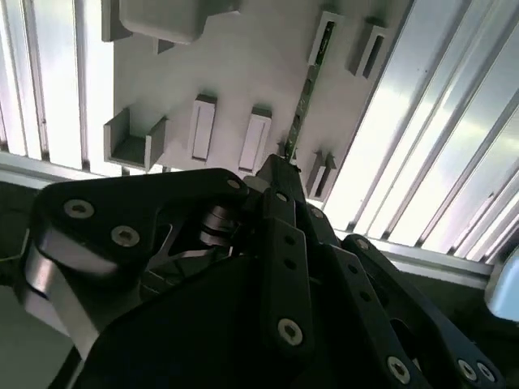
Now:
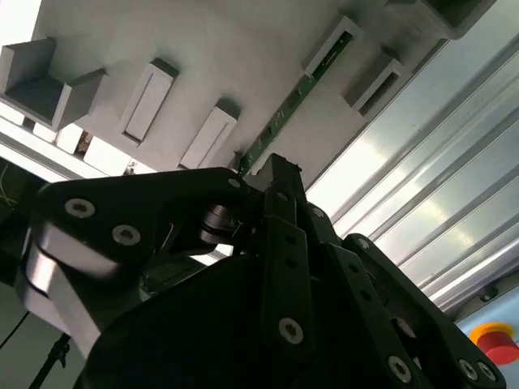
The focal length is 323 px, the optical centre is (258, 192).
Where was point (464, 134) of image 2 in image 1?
[468, 58]
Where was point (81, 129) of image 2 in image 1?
[161, 165]
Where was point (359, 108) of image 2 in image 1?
[362, 73]
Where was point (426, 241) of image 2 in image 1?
[472, 164]
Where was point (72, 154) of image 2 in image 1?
hidden
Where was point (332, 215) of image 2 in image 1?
[376, 169]
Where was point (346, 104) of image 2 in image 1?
[351, 74]
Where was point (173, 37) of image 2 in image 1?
[205, 75]
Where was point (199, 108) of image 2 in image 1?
[240, 119]
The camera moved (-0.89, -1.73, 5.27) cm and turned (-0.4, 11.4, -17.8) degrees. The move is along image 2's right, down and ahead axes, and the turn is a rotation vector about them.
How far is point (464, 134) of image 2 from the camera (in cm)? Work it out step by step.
Same point in image 1: (468, 58)
Lens distortion: small
With the camera's turn undone = (468, 58) rotated by (0.4, -11.4, 17.8) degrees = (414, 124)
Shift in x = 414 - 464 = -50 px
Pixels from centre = 414 - 258 = 156 px
Depth = (focal length * move right - pixels from centre * move ahead) / shift = (323 * (-0.89) - 156 * 5.27) / (-50) = (-287.47 - 822.12) / (-50) = -1109.59 / (-50) = 22.2 cm
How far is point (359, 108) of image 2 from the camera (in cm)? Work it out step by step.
Same point in image 1: (362, 73)
Lens distortion: small
With the camera's turn undone = (362, 73) rotated by (0.4, -11.4, 17.8) degrees = (325, 103)
Shift in x = 325 - 359 = -34 px
Pixels from centre = 325 - 258 = 67 px
Depth = (focal length * move right - pixels from centre * move ahead) / shift = (323 * (-0.89) - 67 * 5.27) / (-34) = (-287.47 - 353.09) / (-34) = -640.56 / (-34) = 18.8 cm
